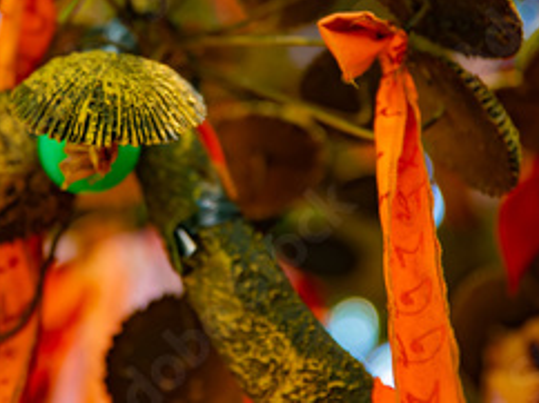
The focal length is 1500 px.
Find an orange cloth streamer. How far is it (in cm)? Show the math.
Pixel: (404, 212)
Edge pixels: (364, 12), (435, 399)
Apparent span = √((435 − 364)² + (399 − 12)²) = 393 px
Actual span ≈ 19.9 cm
Depth = focal length × actual span ÷ apparent span = 1500 × 19.9 ÷ 393 = 76.0 cm
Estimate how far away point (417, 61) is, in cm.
79.6
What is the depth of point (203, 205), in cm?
82.4
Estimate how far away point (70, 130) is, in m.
0.702
